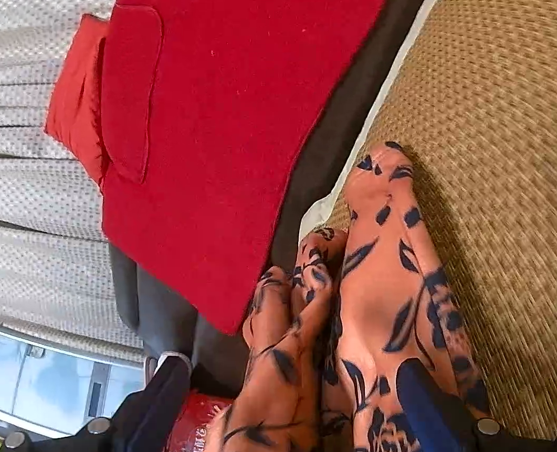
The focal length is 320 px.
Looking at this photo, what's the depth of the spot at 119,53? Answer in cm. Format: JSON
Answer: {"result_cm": 53.8}
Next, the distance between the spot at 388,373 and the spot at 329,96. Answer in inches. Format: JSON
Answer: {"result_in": 14.5}
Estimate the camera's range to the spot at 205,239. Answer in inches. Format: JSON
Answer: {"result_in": 25.2}
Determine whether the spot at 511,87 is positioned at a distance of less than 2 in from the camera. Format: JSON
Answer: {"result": false}
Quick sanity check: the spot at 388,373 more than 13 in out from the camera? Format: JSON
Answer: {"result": false}
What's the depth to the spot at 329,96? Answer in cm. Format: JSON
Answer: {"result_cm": 41.1}
